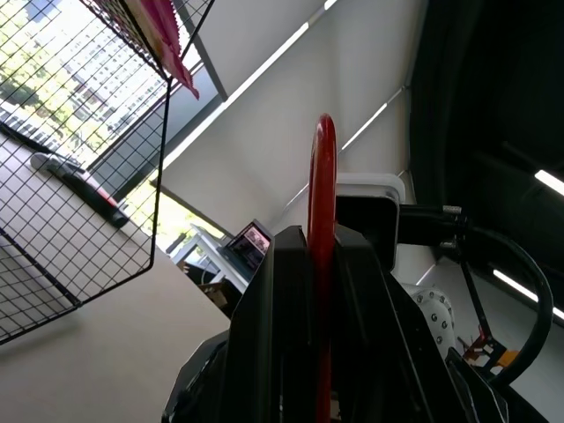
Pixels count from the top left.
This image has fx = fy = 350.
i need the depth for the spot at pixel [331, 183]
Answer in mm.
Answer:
Estimated at 79 mm.
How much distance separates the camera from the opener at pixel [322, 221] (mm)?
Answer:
78 mm from the camera.
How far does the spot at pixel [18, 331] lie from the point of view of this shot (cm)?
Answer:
Maybe 22.8 cm.
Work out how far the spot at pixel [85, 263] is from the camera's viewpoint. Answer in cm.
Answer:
It's about 37.2 cm away.
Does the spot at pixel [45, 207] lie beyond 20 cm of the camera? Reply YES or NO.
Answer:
YES.
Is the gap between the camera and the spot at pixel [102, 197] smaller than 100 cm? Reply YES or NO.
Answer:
YES.
